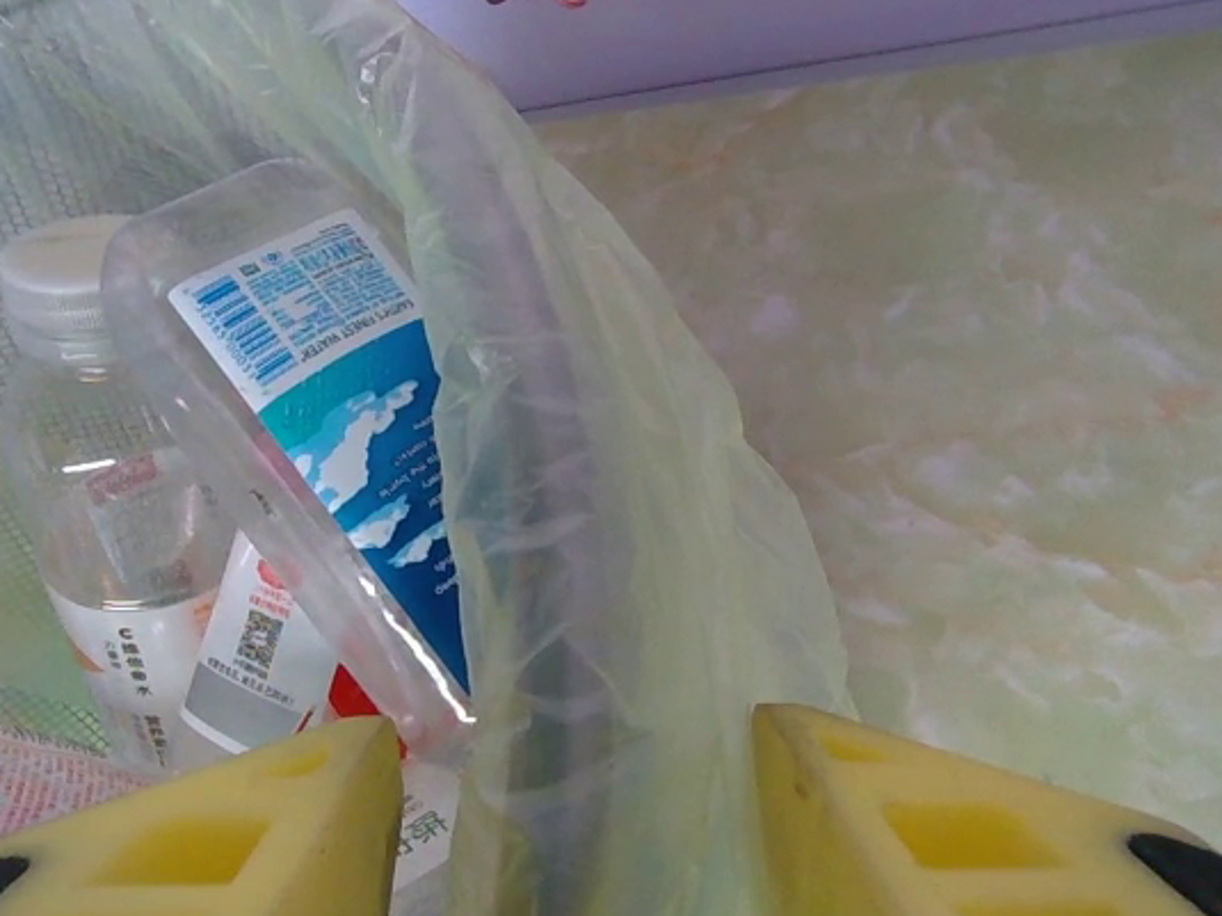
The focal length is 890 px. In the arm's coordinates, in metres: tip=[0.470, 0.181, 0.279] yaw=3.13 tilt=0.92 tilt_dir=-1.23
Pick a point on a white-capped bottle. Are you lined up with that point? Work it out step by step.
White-capped bottle: pixel (131, 537)
Where the gripper would land if lowered straight down: (573, 752)
Error right in the image ≈ -0.150 m
Error up in the image ≈ 0.058 m
Image right, in the arm's axes = (cos(yaw), sin(yaw)) = (cos(3.13), sin(3.13)) = (-1.000, 0.012)
Image up, in the arm's axes = (-sin(yaw), cos(yaw)) = (-0.012, -1.000)
Move = error right * image right + error up * image up = -0.150 * (-1.000, 0.012) + 0.058 * (-0.012, -1.000) = (0.149, -0.060) m
New position = tip + move = (0.470, 0.181) + (0.149, -0.060) = (0.619, 0.121) m
Length of the move = sqrt(0.149^2 + (-0.060)^2) = 0.161 m
Lined up (within 0.02 m)? 0.161 >= 0.02, so no
